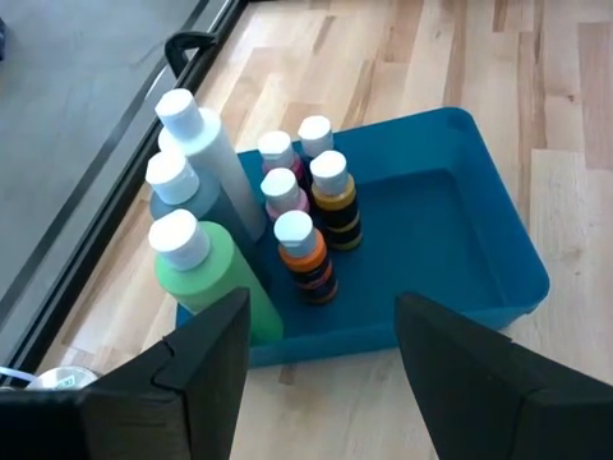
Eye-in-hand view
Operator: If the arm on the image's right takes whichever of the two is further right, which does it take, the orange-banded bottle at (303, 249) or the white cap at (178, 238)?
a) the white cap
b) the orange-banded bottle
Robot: b
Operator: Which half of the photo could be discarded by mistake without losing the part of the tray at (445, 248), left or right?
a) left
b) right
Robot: a
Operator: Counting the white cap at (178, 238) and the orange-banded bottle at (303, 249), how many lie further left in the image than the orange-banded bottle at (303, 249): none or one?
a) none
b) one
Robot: b
